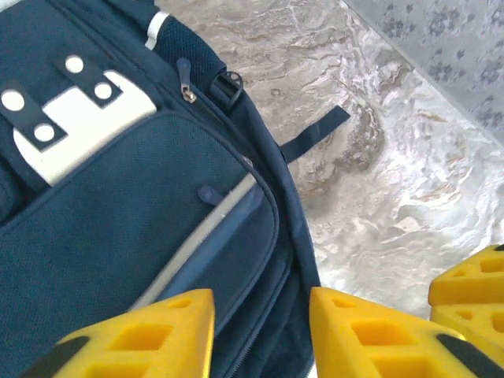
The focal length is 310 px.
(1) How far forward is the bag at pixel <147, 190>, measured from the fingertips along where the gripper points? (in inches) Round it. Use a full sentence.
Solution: The approach-axis offset between the TCP and the bag at pixel <147, 190> is 6 in.
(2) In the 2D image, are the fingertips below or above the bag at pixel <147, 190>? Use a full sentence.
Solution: In the 2D image, the fingertips are below the bag at pixel <147, 190>.
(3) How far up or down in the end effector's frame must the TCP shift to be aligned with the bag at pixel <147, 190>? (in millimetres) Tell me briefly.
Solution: It's 38 mm down.
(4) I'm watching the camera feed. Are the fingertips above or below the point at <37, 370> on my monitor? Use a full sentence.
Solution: In the camera image, the fingertips are above the point at <37, 370>.
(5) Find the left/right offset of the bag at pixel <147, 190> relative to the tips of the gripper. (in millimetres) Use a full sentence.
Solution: The TCP must translate sideways to align with the bag at pixel <147, 190>, by 91 mm to the left.
